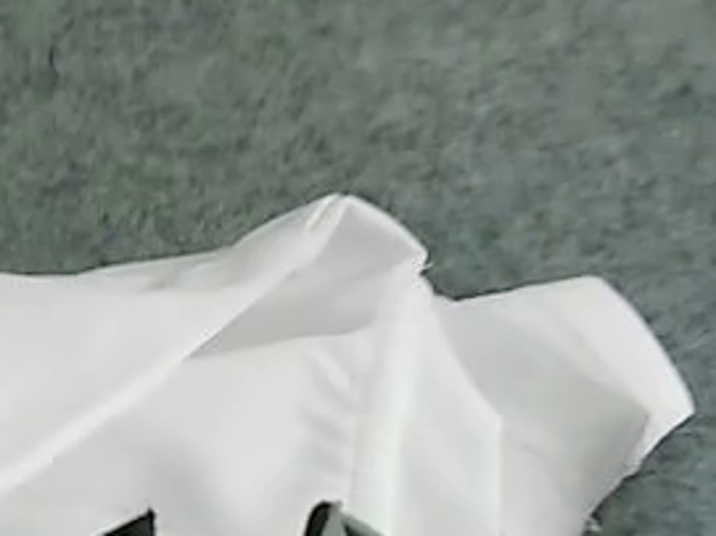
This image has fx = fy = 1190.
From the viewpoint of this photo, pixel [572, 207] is 32.1 cm away.
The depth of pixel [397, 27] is 35.0 cm.
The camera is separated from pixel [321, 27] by 34.7 cm.
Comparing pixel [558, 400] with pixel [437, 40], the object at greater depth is pixel [437, 40].
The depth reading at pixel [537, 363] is 27.6 cm.
